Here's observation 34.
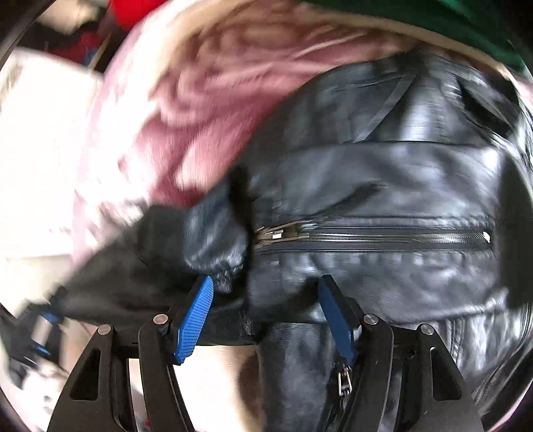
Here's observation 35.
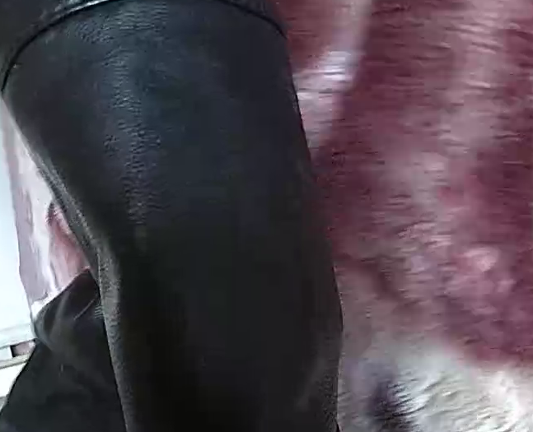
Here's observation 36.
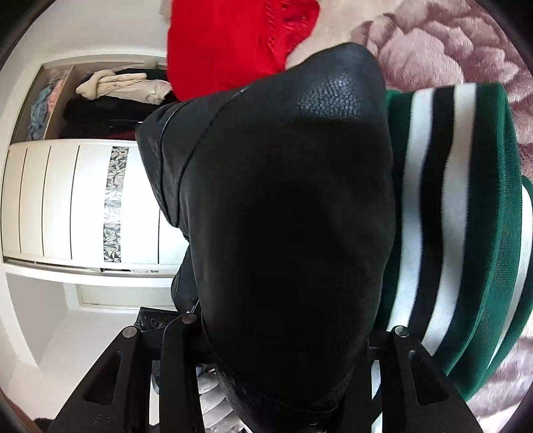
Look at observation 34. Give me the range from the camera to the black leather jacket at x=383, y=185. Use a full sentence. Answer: The distance from the camera to the black leather jacket at x=383, y=185 comes out to 10.5 centimetres.
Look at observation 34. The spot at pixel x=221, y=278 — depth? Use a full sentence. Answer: Seen from the camera, the spot at pixel x=221, y=278 lies at a depth of 13.1 centimetres.
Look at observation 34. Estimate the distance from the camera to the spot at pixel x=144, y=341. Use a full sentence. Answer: In camera coordinates, the spot at pixel x=144, y=341 has a depth of 6.1 centimetres.
